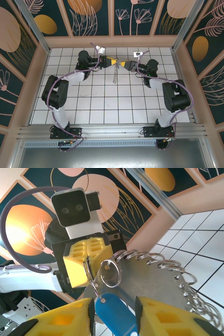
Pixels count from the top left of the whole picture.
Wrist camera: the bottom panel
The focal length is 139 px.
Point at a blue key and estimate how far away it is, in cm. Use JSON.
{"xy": [116, 318], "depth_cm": 11.3}
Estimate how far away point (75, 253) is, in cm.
14.7
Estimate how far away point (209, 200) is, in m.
0.533
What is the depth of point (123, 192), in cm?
73.2
